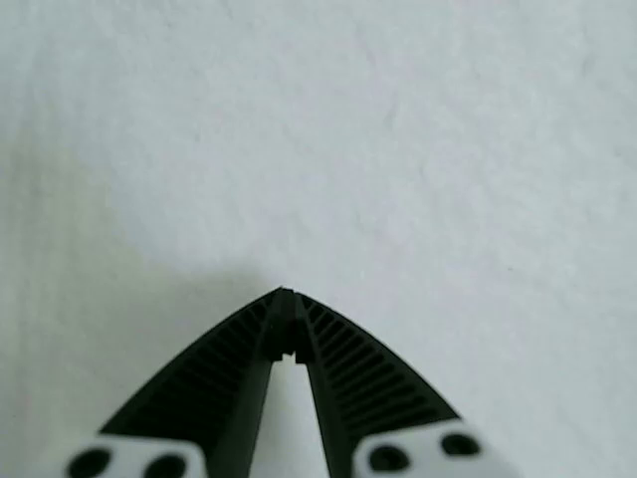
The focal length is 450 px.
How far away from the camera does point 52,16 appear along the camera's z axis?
0.541ft

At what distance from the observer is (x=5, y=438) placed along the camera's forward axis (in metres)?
0.143

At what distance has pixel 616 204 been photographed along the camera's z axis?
141mm

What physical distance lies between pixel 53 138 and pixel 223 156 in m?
0.061

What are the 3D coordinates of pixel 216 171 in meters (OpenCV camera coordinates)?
(-0.034, -0.023, 0.152)

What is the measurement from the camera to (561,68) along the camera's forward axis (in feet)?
0.490

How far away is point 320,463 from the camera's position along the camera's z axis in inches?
5.34

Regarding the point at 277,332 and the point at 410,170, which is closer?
the point at 277,332

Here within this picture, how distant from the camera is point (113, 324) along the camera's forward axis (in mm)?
146

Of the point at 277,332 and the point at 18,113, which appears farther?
the point at 18,113

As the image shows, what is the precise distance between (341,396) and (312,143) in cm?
8.9

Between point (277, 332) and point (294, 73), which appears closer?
point (277, 332)

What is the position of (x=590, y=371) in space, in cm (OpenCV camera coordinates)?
(8.2, 4.0, 13.5)

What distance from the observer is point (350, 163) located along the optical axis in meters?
0.149

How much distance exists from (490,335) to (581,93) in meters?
0.085

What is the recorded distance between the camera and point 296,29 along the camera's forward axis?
0.158 meters

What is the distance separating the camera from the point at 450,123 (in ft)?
0.488

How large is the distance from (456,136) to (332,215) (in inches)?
1.89

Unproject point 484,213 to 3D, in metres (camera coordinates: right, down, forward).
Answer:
(0.053, -0.008, 0.143)

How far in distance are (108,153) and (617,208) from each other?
0.550 feet

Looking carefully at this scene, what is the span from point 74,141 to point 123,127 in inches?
0.71
